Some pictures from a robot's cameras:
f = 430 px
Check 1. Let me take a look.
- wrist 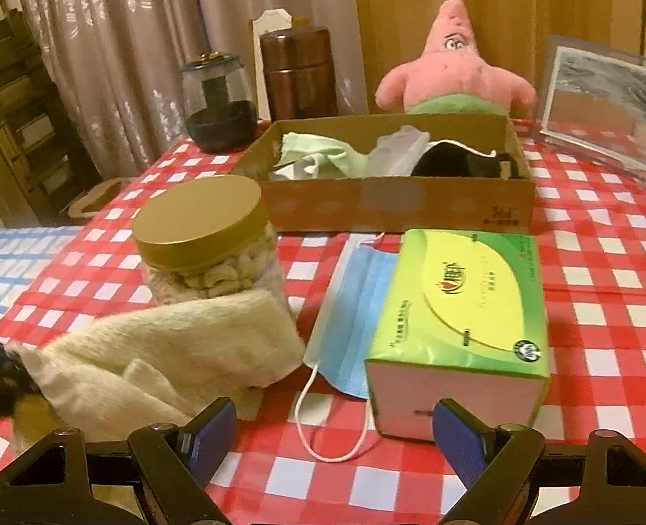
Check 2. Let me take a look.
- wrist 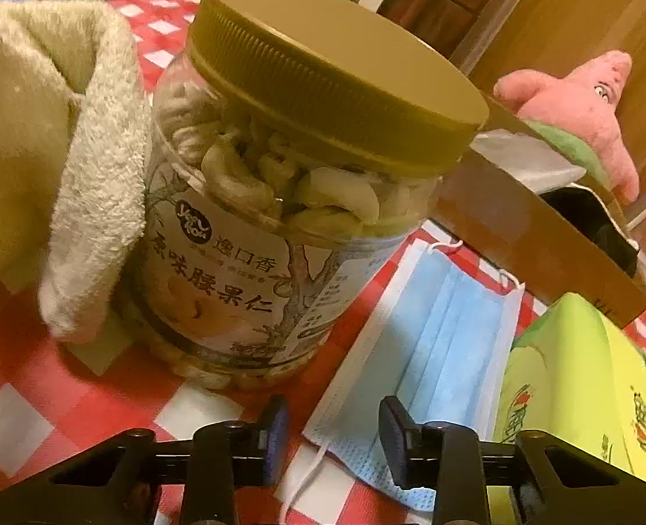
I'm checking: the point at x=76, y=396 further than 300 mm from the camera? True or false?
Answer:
false
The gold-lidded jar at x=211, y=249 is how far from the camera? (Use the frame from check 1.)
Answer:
Maybe 250 mm.
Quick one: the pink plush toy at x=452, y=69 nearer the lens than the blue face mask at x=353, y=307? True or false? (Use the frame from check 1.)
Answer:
false
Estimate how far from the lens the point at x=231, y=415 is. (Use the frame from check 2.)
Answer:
The depth is 158 mm.
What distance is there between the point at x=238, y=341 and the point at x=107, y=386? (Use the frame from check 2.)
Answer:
About 56 mm, straight-line.
